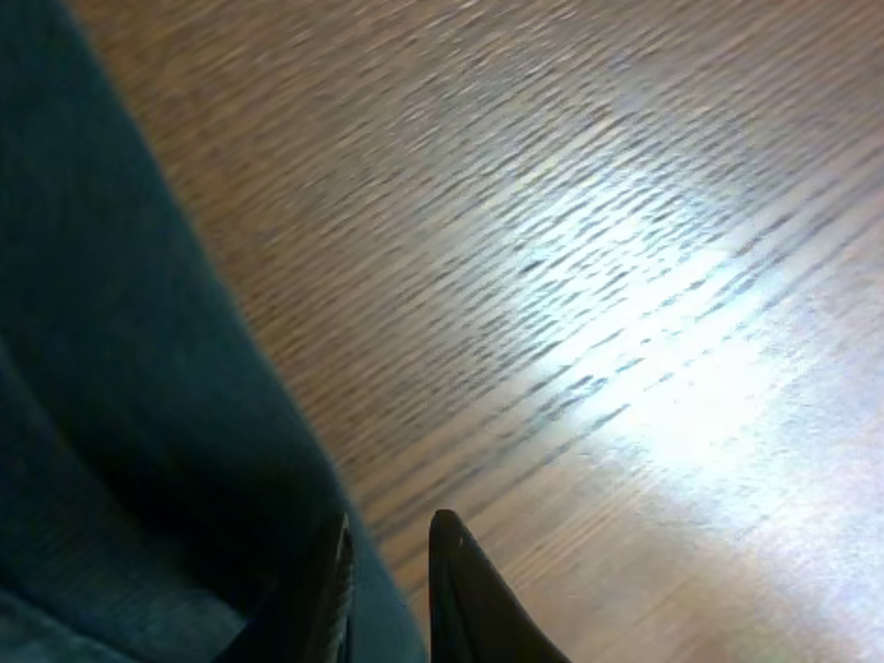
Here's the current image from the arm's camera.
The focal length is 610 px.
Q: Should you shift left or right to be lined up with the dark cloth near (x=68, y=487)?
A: left
